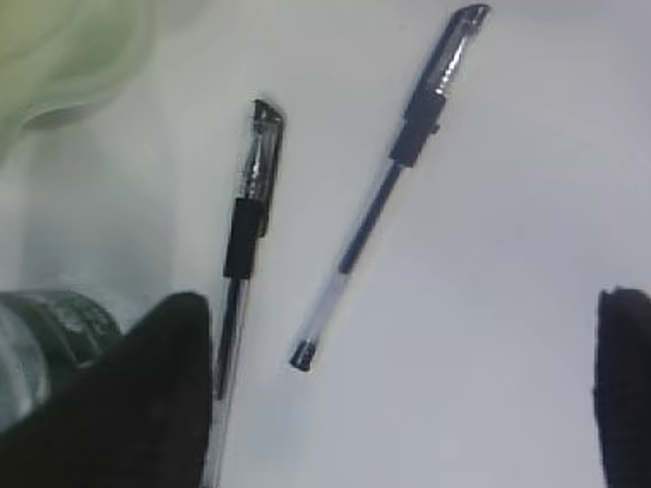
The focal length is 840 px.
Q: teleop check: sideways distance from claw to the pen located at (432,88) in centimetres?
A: 1.4 cm to the right
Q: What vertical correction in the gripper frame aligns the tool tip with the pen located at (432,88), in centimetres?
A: 2.7 cm down
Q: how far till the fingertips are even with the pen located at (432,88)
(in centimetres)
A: approximately 20.2 cm
